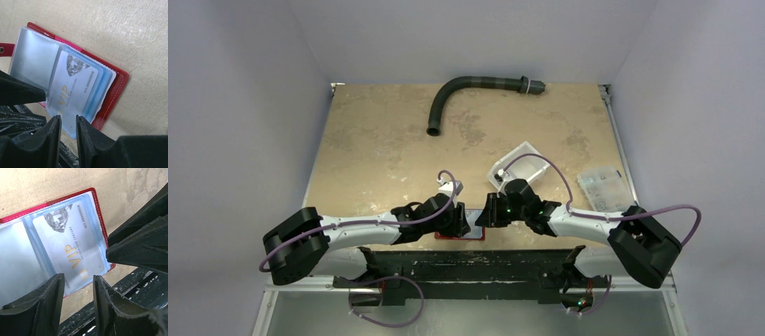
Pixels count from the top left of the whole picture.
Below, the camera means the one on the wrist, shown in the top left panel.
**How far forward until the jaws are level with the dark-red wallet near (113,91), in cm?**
1.6 cm

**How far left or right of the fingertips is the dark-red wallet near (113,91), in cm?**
Right by 4.5 cm

